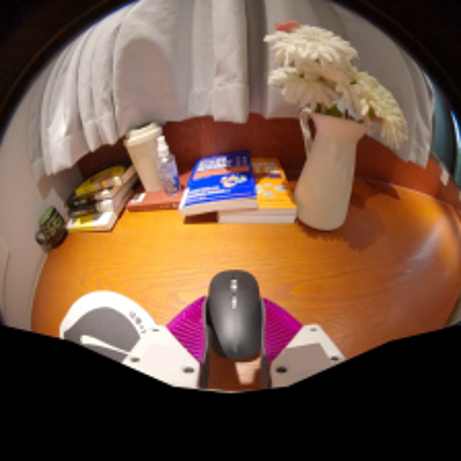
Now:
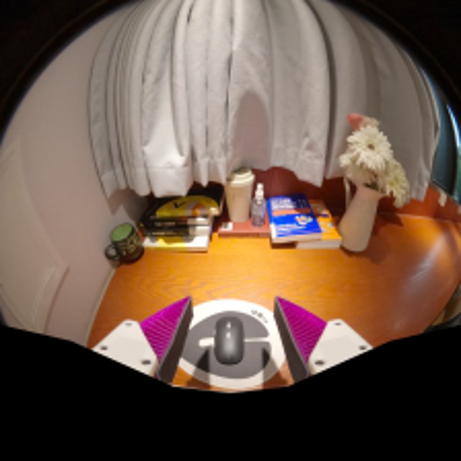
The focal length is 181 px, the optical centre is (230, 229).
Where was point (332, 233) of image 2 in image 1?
[281, 200]
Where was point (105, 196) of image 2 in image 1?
[35, 183]
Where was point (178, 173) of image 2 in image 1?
[62, 144]
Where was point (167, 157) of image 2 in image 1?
[58, 131]
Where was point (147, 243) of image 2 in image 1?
[69, 225]
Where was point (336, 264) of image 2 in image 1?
[284, 249]
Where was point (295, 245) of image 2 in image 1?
[217, 219]
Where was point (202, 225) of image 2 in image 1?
[107, 199]
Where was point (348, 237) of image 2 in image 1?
[309, 206]
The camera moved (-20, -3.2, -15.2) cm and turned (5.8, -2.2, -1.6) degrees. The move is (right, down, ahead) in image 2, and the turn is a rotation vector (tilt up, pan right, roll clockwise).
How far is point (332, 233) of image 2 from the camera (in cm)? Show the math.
Match in image 1: (281, 200)
Lens distortion: too large to triangulate
Depth ≈ 48.9 cm
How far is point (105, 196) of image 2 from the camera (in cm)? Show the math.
Match in image 1: (35, 183)
Lens distortion: too large to triangulate
Depth ≈ 43.8 cm
